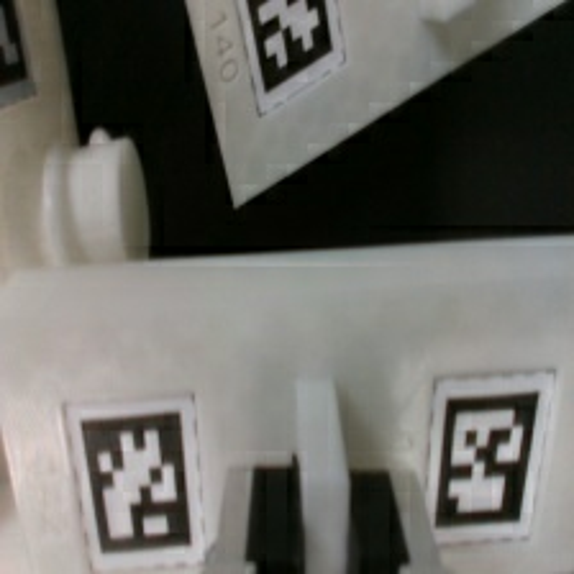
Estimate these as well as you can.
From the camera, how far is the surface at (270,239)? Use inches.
5.3 in
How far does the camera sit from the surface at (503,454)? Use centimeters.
8.0 cm
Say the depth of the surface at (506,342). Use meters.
0.075 m
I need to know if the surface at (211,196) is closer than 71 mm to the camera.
no
